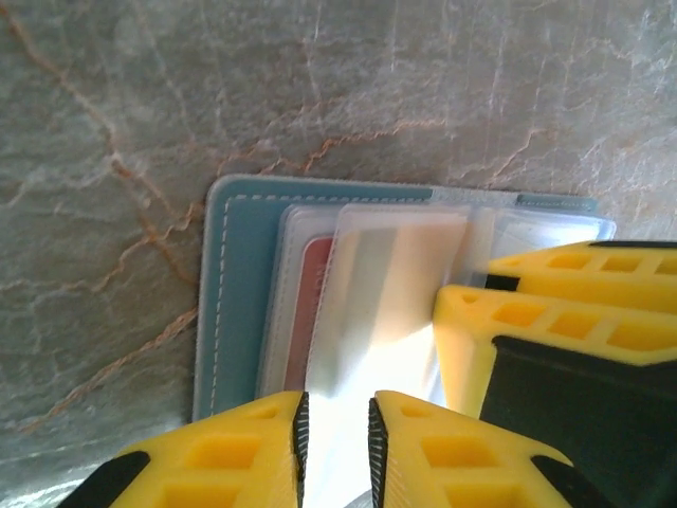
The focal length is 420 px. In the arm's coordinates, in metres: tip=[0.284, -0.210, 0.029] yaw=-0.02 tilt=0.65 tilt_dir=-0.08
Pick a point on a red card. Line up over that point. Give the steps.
Red card: pixel (315, 306)
Spot straight below the gripper: (310, 379)
Offset right in the picture ≈ 0.004 m
Offset up in the picture ≈ 0.020 m
Picture right, in the arm's axes = (cos(yaw), sin(yaw)) = (cos(-0.02), sin(-0.02)) = (1.000, -0.020)
Picture up, in the arm's axes = (-sin(yaw), cos(yaw)) = (0.020, 1.000)
Move = offset right · picture right + offset up · picture up = 0.004 · (1.000, -0.020) + 0.020 · (0.020, 1.000) = (0.004, 0.020) m
Target = tip + move = (0.284, -0.210) + (0.004, 0.020) = (0.288, -0.190) m
Length of the move = √(0.004² + 0.020²) = 0.02040 m
Lined up before the move (within 0.02 m)? 0.02040 ≥ 0.02, so no
